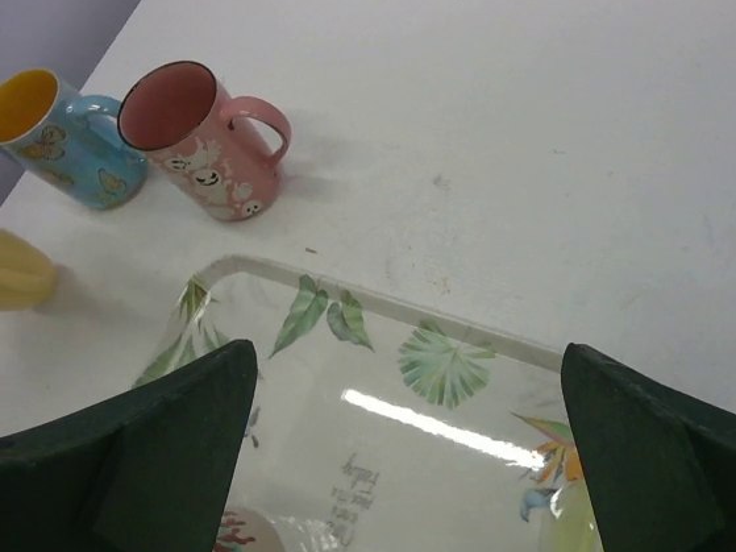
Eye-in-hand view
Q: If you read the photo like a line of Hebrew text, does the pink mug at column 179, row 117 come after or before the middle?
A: after
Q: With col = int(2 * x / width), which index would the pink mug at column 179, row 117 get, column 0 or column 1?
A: column 0
